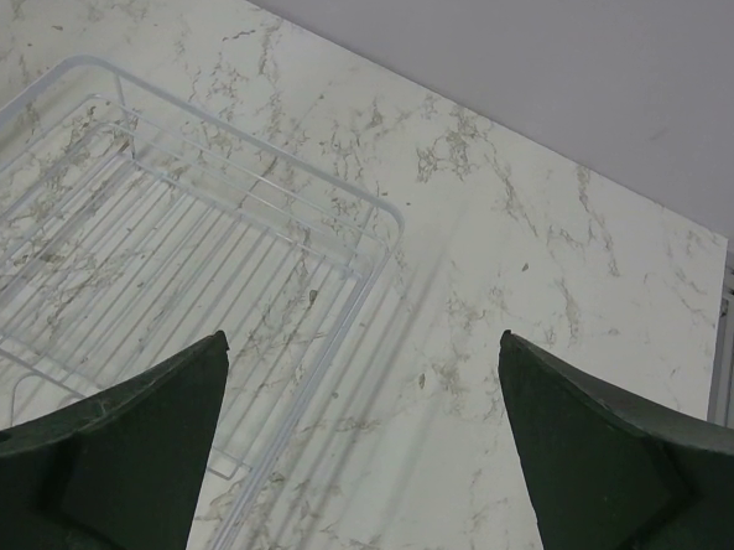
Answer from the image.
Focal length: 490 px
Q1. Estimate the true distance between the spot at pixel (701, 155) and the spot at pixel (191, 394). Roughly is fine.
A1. Close to 59 cm.

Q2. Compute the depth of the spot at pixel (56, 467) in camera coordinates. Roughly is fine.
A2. 7 cm, roughly.

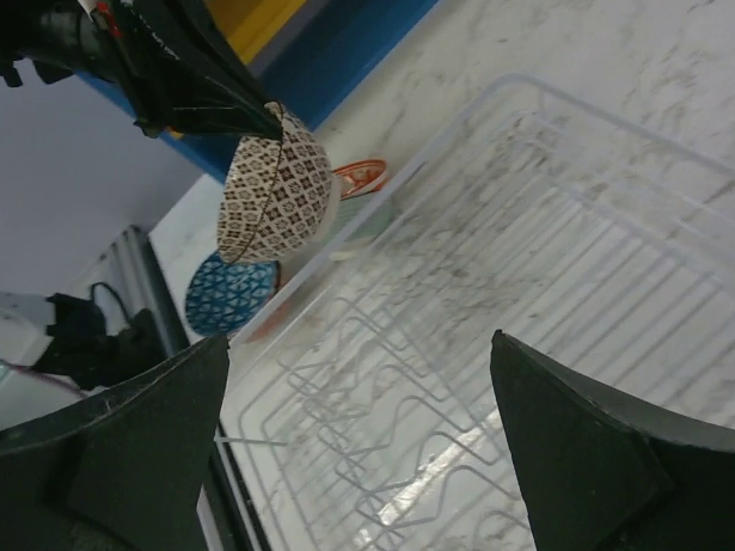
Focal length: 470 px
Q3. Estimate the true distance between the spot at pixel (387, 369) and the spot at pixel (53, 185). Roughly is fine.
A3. Close to 62 cm.

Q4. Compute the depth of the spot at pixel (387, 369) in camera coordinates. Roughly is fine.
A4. 44 cm, roughly.

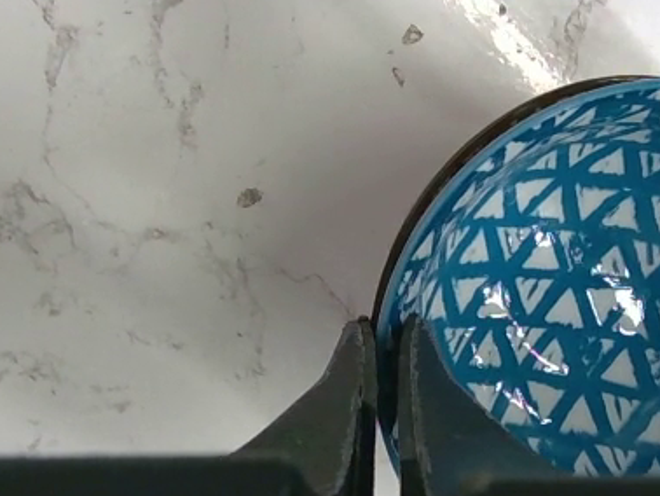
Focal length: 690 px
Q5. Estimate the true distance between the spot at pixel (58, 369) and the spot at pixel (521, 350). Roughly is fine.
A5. Close to 13 cm.

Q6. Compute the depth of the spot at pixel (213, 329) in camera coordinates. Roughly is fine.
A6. 20 cm, roughly.

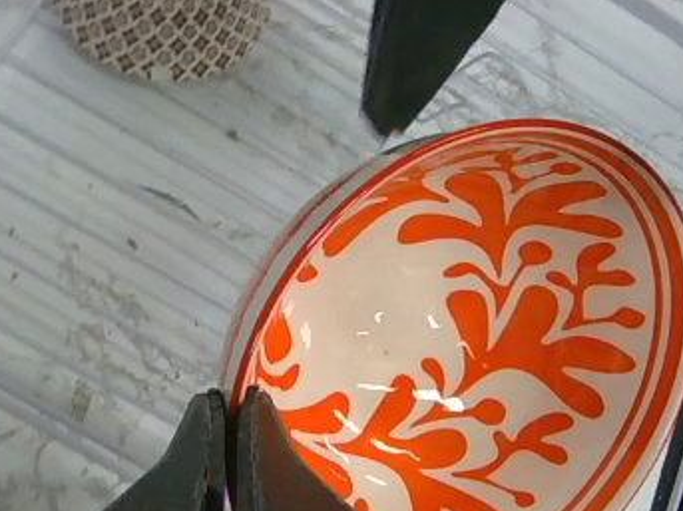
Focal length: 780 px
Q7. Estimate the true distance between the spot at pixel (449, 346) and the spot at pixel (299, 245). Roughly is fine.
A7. Close to 8 cm.

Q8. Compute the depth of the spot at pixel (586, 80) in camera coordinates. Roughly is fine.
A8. 52 cm, roughly.

